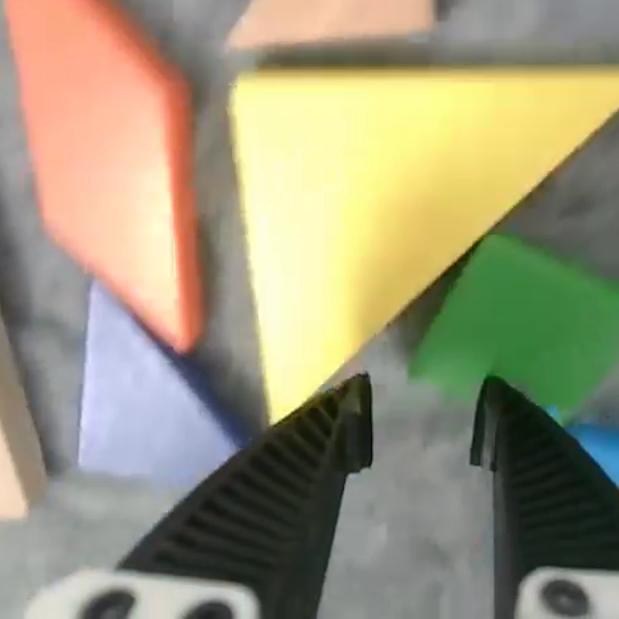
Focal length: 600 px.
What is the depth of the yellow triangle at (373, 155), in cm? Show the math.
Actual size: about 4.7 cm
Endpoints: (274, 49), (463, 252)
Size in the image = sqrt((463 - 274)^2 + (252 - 49)^2) = 277 px
Depth = focal length * actual size / size in the image = 600 * 4.7 / 277 = 10.2 cm
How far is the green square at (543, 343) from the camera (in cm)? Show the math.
Actual size: about 3.4 cm
Endpoints: (444, 298), (607, 373)
Size in the image = sqrt((607 - 444)^2 + (373 - 298)^2) = 179 px
Depth = focal length * actual size / size in the image = 600 * 3.4 / 179 = 11.4 cm
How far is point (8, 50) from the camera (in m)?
0.104
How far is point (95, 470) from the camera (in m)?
0.140
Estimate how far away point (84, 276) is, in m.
0.122
